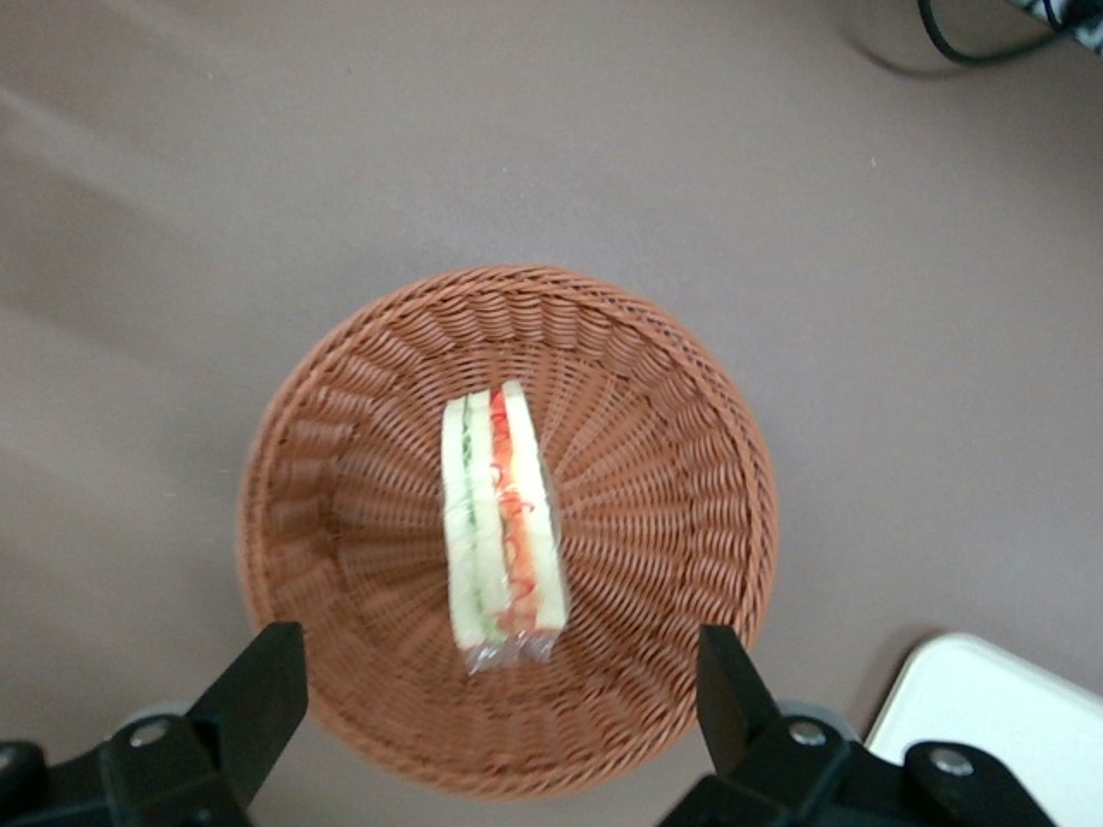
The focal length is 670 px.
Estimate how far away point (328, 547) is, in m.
0.397
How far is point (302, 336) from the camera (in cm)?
40.7
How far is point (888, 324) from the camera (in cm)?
42.6
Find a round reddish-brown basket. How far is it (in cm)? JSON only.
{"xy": [652, 448], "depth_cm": 40.7}
